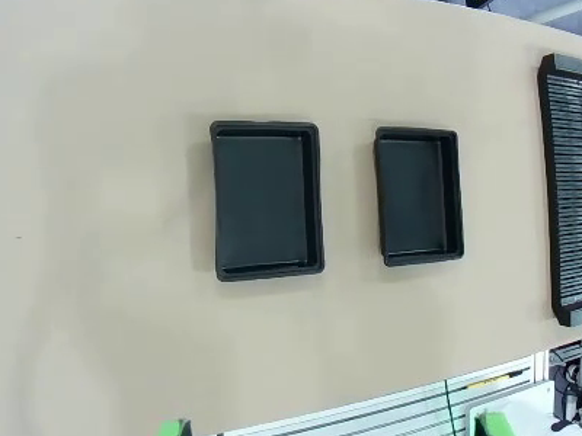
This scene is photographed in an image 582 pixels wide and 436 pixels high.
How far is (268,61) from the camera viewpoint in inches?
26.22

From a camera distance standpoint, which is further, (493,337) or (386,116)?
(493,337)

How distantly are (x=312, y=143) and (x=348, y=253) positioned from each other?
0.16 metres

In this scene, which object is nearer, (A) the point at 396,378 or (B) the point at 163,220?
(B) the point at 163,220

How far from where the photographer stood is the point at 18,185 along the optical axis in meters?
0.56

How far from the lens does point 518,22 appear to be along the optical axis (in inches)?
32.55

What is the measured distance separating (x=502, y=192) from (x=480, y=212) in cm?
5.9

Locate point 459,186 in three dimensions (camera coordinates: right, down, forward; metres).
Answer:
(0.244, -0.048, 0.739)

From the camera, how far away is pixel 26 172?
0.56m

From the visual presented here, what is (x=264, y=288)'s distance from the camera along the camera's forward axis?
66.1cm

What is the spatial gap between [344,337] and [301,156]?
0.25m

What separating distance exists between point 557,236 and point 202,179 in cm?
60.4

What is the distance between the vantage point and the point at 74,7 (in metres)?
0.58

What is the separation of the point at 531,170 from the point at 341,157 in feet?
1.20

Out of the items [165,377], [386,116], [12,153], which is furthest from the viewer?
[386,116]

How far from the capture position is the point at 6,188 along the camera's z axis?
551 mm

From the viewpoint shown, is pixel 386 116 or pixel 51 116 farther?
pixel 386 116

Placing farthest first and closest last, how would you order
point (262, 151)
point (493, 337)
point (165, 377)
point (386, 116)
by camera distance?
point (493, 337) > point (386, 116) > point (262, 151) > point (165, 377)

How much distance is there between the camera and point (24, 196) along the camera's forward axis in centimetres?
55.8

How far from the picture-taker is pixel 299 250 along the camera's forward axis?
677 mm

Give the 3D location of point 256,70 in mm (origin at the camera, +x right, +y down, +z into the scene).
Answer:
(-46, -191, 661)

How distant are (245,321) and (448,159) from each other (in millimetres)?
376

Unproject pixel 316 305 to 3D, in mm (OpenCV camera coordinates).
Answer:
(33, 116, 685)
